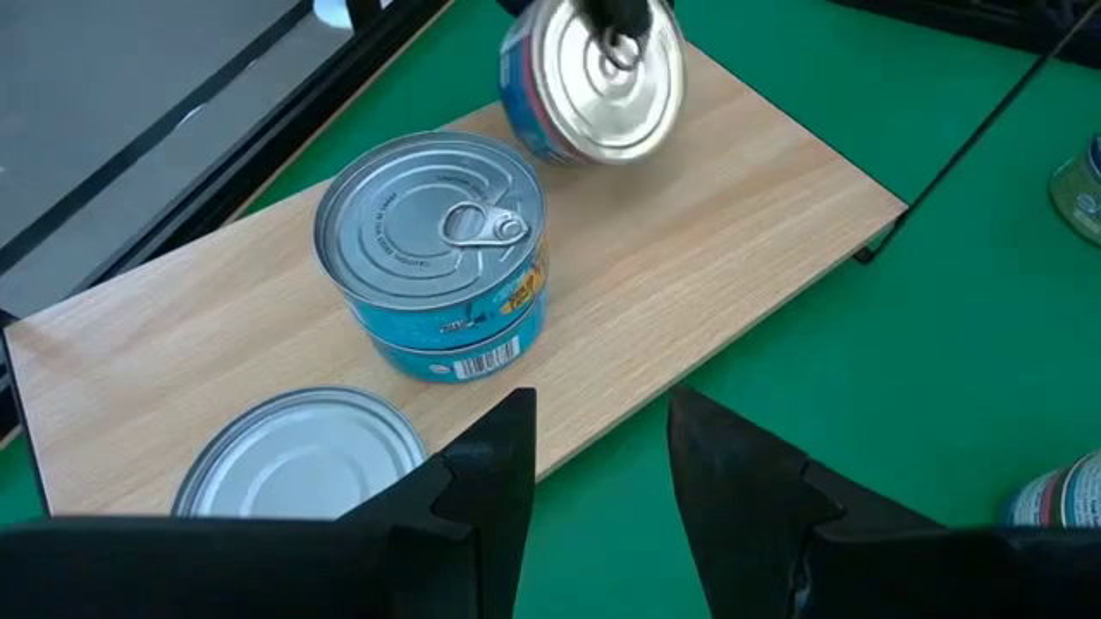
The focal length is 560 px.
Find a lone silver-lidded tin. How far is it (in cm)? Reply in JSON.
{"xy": [303, 451], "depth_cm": 19.2}
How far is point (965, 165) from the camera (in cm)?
36.9
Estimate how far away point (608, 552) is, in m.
0.249
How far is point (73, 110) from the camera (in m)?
1.509
